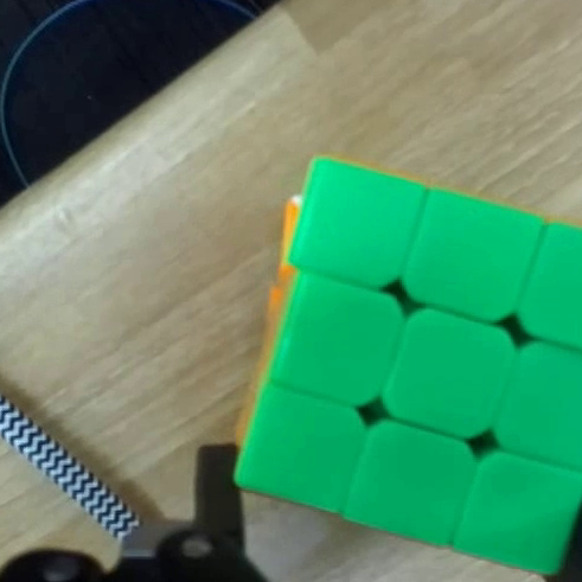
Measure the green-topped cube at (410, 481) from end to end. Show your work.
True span ≈ 1.9 cm
Endpoints: (357, 466), (464, 497)
Span in the image = sqrt((464 - 357)^2 + (497 - 466)^2) = 111 px
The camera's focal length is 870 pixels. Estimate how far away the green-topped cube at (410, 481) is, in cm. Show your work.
Distance from the camera = focal length * true span / span in the image = 870 * 1.9 / 111 = 14.9 cm
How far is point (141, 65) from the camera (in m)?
0.90
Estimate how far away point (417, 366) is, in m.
0.14
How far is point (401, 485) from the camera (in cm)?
14.6
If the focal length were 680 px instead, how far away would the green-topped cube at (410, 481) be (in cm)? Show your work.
Distance from the camera = focal length * true span / span in the image = 680 * 1.9 / 111 = 11.6 cm
